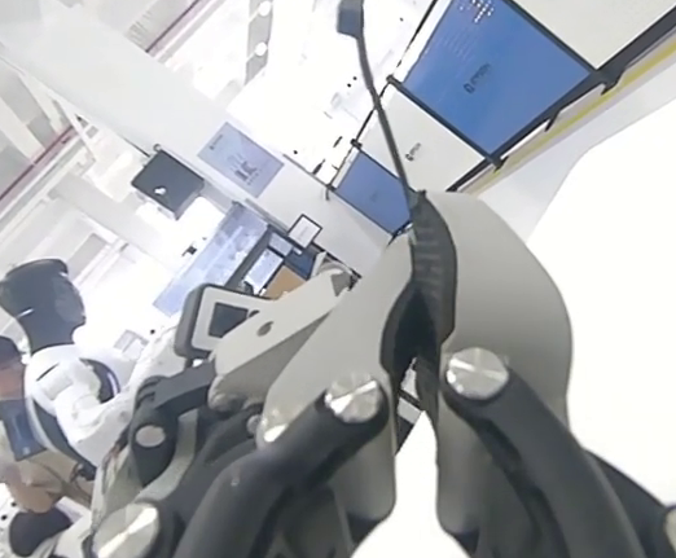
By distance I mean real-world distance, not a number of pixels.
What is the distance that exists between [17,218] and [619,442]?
8.864 metres

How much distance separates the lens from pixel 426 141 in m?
4.377

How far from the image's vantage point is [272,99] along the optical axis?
7.052 meters

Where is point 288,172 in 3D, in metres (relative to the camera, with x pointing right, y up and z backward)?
(-0.375, 1.069, -5.749)

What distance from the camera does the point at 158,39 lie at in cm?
757.3

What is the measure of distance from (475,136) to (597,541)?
4.232 meters

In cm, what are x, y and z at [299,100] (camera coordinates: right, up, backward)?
(-33.0, 216.6, -695.1)

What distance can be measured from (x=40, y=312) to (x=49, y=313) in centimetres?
2.3

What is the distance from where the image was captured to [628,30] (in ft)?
8.618

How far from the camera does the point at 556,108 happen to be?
3329 mm

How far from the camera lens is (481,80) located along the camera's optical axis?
3.525 meters

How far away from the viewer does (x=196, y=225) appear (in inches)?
270.53

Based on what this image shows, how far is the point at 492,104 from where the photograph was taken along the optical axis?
365.3cm

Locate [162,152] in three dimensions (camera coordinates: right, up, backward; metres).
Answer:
(-1.556, 1.243, -5.771)

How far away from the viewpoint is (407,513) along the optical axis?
0.497 m
